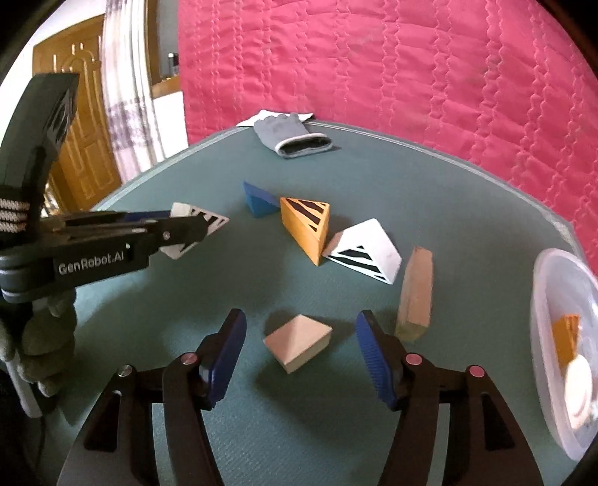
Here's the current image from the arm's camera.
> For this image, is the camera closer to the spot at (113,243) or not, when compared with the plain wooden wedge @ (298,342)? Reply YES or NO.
YES
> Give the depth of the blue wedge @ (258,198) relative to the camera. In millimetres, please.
around 201 millimetres
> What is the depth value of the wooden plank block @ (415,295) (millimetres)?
around 118 millimetres
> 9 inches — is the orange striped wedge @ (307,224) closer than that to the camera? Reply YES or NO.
YES
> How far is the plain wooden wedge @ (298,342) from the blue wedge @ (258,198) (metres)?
around 0.134 metres
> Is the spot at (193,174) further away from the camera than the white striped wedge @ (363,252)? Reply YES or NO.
YES
